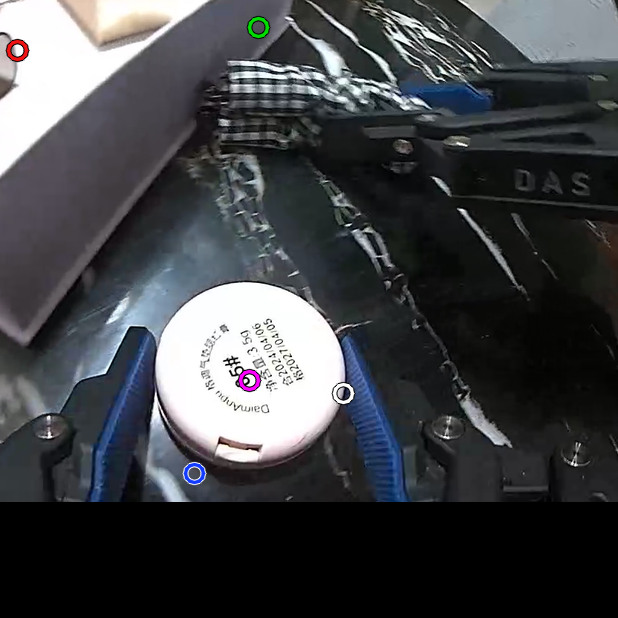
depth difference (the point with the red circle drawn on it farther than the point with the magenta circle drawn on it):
7.1 cm.
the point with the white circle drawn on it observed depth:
11.4 cm.
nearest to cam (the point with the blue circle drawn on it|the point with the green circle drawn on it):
The point with the blue circle drawn on it.
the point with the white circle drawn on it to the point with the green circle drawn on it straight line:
16.5 cm.
